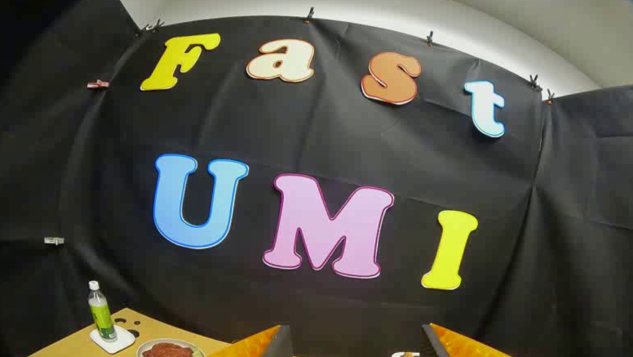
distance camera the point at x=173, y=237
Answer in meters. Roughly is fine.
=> 0.78 meters.
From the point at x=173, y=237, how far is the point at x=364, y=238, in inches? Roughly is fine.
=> 24 inches.
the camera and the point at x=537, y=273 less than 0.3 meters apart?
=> No.
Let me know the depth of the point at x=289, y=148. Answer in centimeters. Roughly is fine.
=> 80 centimeters.
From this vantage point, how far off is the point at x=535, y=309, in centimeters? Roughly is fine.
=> 58 centimeters.
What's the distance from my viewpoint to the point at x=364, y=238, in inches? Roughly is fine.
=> 29 inches.
